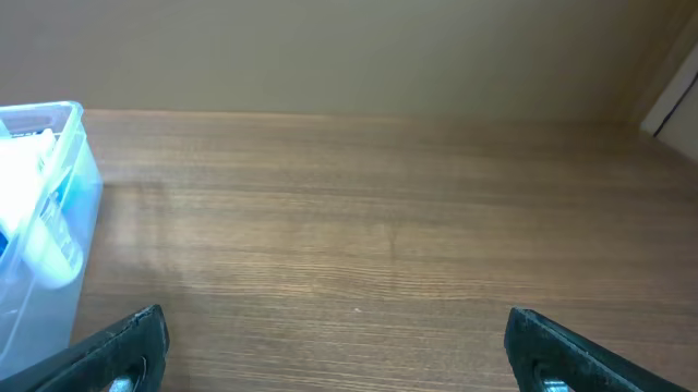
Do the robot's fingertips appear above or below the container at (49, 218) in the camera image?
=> Below.
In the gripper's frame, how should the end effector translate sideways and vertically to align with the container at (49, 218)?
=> Left 22.1 cm / down 5.3 cm.
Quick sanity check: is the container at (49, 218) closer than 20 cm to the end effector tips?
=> No.
